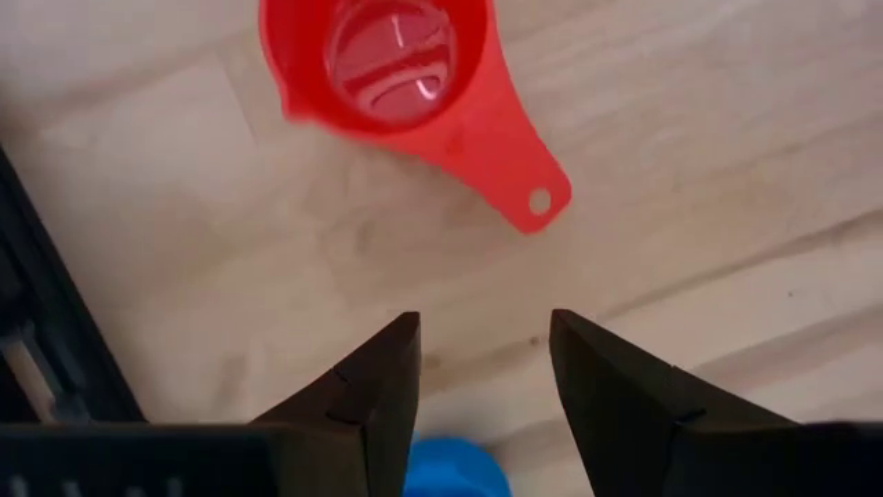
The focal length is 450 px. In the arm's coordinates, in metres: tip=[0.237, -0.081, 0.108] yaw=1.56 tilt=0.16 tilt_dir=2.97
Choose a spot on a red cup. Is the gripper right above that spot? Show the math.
Red cup: at (380, 57)
Going straight down, the gripper lands at: (459, 245)
Gap right in the image: about -0.038 m
Gap up in the image: about 0.091 m
Image right, in the arm's axes = (cos(yaw), sin(yaw)) = (cos(1.56), sin(1.56)) = (0.011, 1.000)
Image up, in the arm's axes = (-sin(yaw), cos(yaw)) = (-1.000, 0.011)
Move = gap right * image right + gap up * image up = -0.038 * (0.011, 1.000) + 0.091 * (-1.000, 0.011) = (-0.091, -0.037) m
Target = tip + move = (0.237, -0.081) + (-0.091, -0.037) = (0.146, -0.118) m
Distance to move = sqrt((-0.091)^2 + (-0.037)^2) = 0.098 m
Lined up (within 0.02 m)? 0.098 >= 0.02, so no
